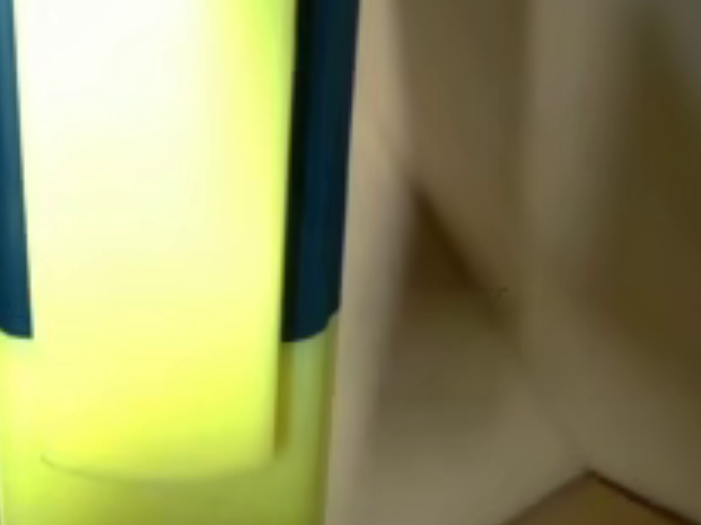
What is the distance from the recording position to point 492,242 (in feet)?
0.68

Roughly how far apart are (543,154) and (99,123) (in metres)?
0.11

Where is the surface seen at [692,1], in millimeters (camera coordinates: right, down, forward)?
(36, -29, 128)

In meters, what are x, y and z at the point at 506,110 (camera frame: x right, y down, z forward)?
(0.022, -0.023, 0.170)

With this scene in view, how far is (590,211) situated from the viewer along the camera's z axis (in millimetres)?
169

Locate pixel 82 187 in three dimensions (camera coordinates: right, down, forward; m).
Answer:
(-0.016, -0.005, 0.065)

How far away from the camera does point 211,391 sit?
0.07 meters

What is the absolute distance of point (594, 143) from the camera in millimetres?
155

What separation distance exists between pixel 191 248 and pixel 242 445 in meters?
0.01

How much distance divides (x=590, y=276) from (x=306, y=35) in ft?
0.41

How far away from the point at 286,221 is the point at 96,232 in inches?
0.46

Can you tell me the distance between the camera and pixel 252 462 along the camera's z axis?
0.239 ft

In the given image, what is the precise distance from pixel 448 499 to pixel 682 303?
0.08 meters

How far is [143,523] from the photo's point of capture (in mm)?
73

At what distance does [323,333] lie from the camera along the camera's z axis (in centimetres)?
7.3

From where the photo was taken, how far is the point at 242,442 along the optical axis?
2.84 inches

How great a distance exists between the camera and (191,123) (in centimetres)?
6.4
